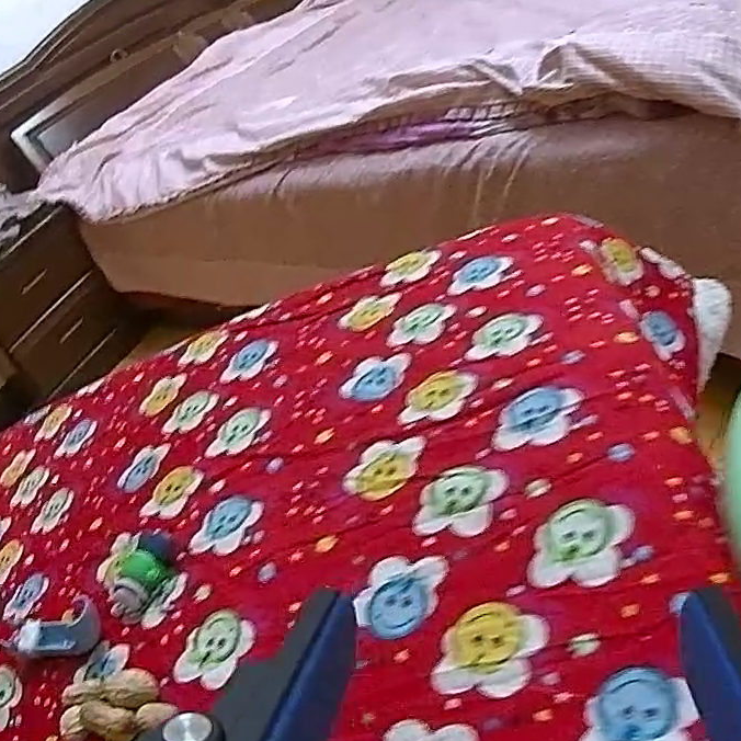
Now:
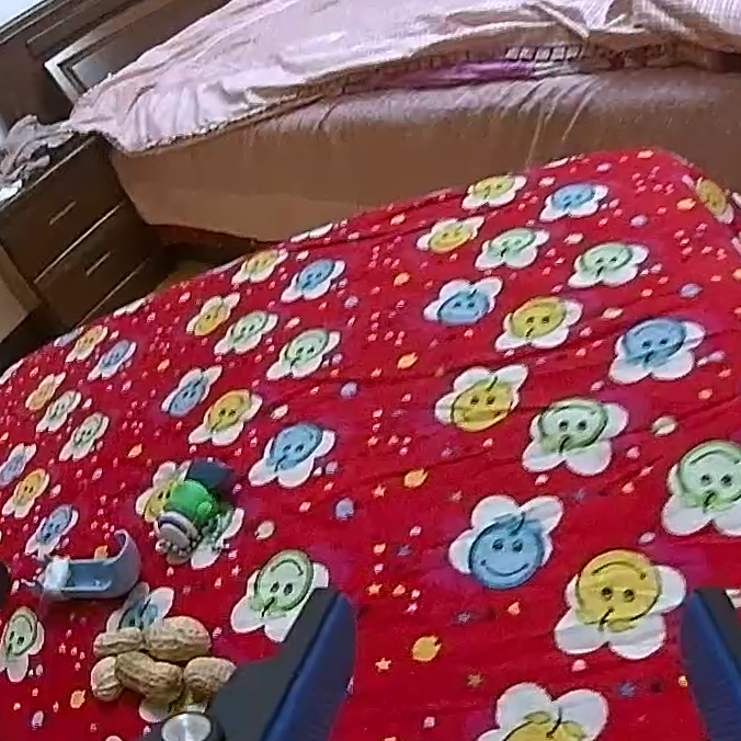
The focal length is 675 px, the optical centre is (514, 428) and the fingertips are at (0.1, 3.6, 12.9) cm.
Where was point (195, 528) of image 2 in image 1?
[145, 592]
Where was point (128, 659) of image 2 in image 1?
[90, 707]
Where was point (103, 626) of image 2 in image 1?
[70, 679]
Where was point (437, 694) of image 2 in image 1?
[338, 730]
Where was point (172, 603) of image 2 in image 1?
[127, 658]
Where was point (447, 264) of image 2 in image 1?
[364, 342]
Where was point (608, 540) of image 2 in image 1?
[482, 594]
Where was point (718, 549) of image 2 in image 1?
[576, 599]
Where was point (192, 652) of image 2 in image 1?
[142, 699]
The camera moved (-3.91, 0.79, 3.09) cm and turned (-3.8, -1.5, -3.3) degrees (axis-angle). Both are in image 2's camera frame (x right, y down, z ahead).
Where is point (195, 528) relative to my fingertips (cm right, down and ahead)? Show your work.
In image 1: (145, 592)
Lens distortion: too large to triangulate
Depth by eye ≈ 26.4 cm
Right of the camera ≈ -13.6 cm
Down from the camera ≈ 4.3 cm
From the fingertips = (right, down, depth) − fingertips = (-13.6, 4.3, 26.4) − (0.1, 3.6, 12.9) = (-13.7, 0.7, 13.5) cm
Between the fingers? no
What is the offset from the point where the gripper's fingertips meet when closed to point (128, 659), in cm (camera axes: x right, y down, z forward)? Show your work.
In image 1: (90, 707)
Lens distortion: too large to triangulate
Depth by eye ≈ 21.4 cm
Right of the camera ≈ -14.6 cm
Down from the camera ≈ 8.7 cm
From the fingertips = (right, down, depth) − fingertips = (-14.6, 8.7, 21.4) − (0.1, 3.6, 12.9) = (-14.7, 5.1, 8.5) cm
Between the fingers? no
